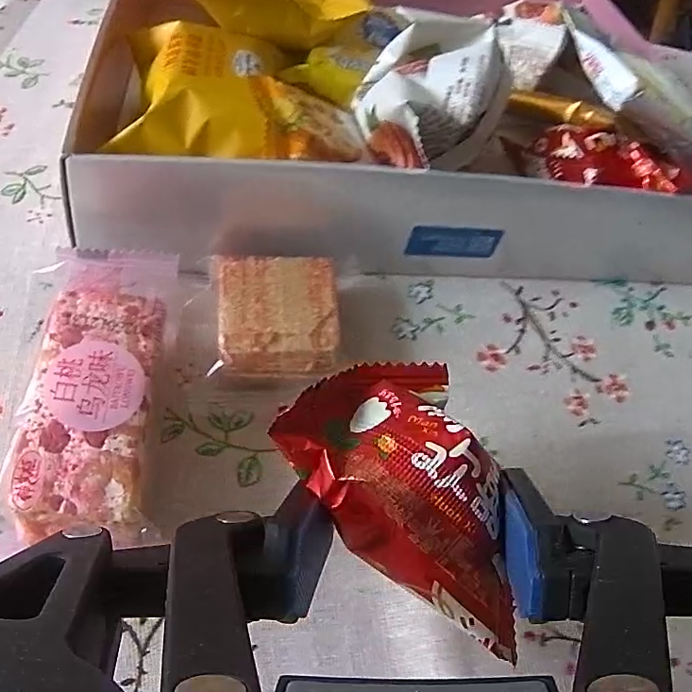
> In image pixels, stepping by dx = x of the wafer minus x of the pink bar moves you which way, left or right?
right
> Suppose a toy car drives from the pink bar straight to the photo's left side. Does it have to cross the middle of the photo?
no
> If a scanner read this picture from top to bottom, which of the red packet @ (410,496) or the wafer would get scanned last?
the red packet
> Suppose the red packet @ (410,496) were placed in the wafer's spot. Would it appear smaller in the camera image than it does now?
yes
> With equal real widths, which would appear narrower in the image: the red packet @ (410,496) or the wafer?
the wafer
